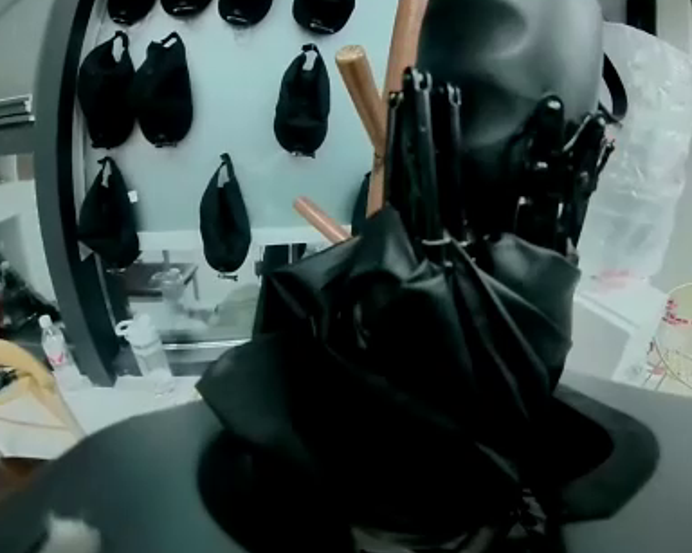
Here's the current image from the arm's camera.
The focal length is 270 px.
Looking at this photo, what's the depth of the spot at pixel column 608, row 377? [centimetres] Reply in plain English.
The spot at pixel column 608, row 377 has a depth from the camera of 29.1 centimetres.
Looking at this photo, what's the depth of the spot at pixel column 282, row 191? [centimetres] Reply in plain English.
The spot at pixel column 282, row 191 has a depth from the camera of 73.4 centimetres.
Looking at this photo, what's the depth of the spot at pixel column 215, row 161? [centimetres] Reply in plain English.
The spot at pixel column 215, row 161 has a depth from the camera of 66.5 centimetres.
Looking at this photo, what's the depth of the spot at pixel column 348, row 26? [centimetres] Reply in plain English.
The spot at pixel column 348, row 26 has a depth from the camera of 56.2 centimetres.
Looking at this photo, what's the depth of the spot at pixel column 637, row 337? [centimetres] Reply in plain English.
The spot at pixel column 637, row 337 has a depth from the camera of 26.2 centimetres.
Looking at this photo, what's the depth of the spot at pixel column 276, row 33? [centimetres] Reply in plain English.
The spot at pixel column 276, row 33 has a depth from the camera of 54.8 centimetres.
